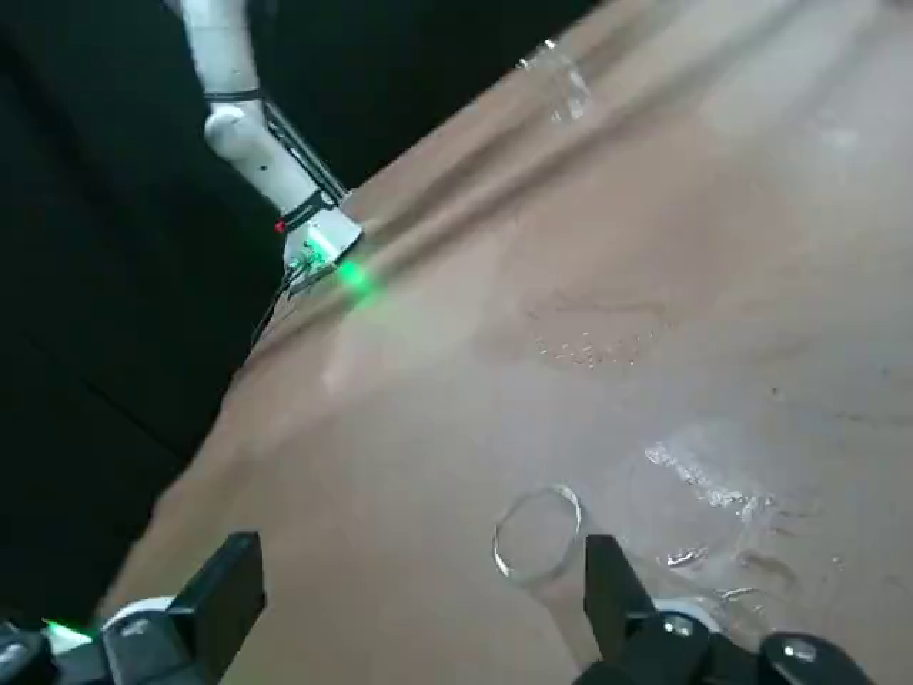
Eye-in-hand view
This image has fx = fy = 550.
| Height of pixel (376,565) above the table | 0 inches |
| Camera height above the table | 11 inches |
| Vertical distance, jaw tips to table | 7 inches |
